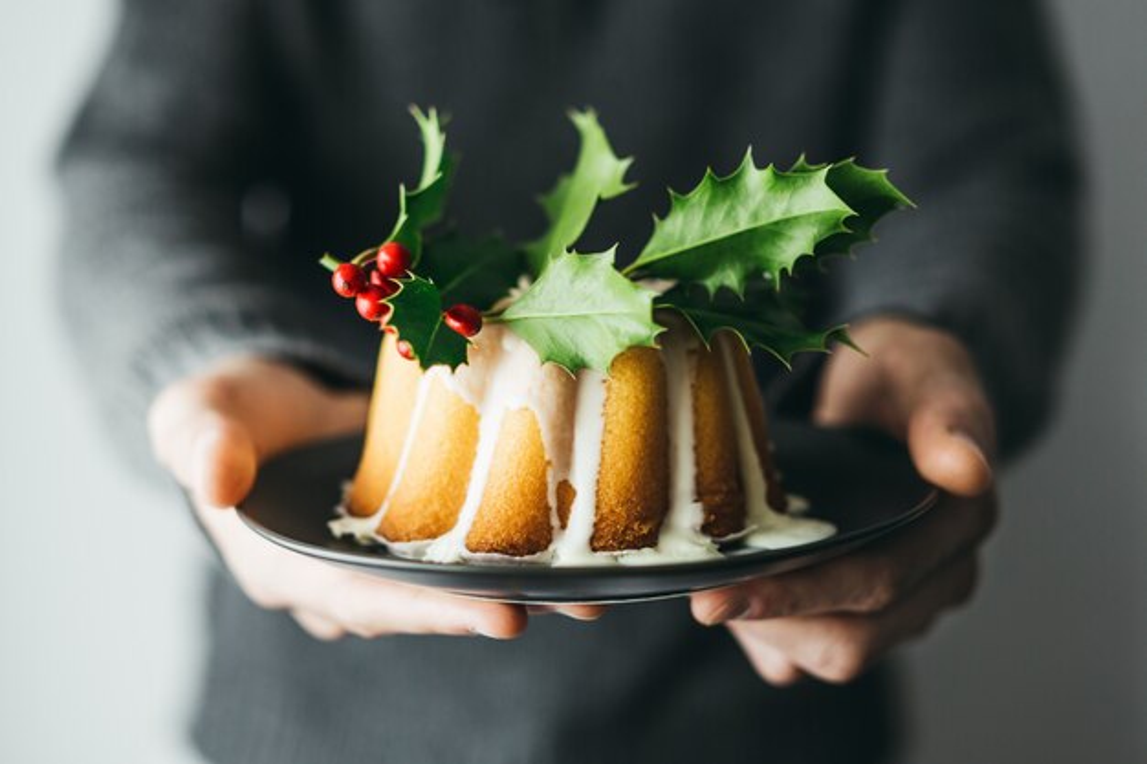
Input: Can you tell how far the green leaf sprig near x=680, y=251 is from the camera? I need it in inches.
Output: 19.3 inches
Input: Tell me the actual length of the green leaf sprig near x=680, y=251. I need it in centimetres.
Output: 17.1 centimetres
